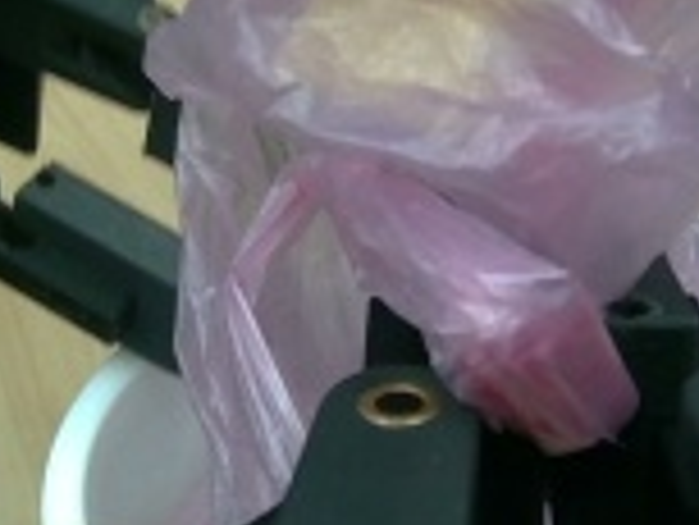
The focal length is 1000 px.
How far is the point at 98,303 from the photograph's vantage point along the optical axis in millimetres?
158

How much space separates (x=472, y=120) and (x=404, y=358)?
0.075ft

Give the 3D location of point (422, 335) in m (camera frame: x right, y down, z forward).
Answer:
(0.007, 0.006, 0.089)

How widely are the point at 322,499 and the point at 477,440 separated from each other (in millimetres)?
12

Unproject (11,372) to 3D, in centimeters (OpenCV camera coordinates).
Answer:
(-11.6, 3.7, 36.1)

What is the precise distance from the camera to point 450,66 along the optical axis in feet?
0.31

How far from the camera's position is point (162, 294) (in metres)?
0.15

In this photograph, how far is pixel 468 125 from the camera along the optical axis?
9.1cm

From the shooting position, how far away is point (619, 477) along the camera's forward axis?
0.265 feet

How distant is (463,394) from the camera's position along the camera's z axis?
76 mm

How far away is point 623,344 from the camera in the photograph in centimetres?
8.1

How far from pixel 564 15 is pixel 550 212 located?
0.065 ft

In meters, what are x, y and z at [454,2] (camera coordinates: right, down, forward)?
(0.011, -0.026, 0.096)

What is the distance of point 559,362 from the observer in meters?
0.07

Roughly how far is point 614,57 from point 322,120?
0.094 feet

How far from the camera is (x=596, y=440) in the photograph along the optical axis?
78 millimetres
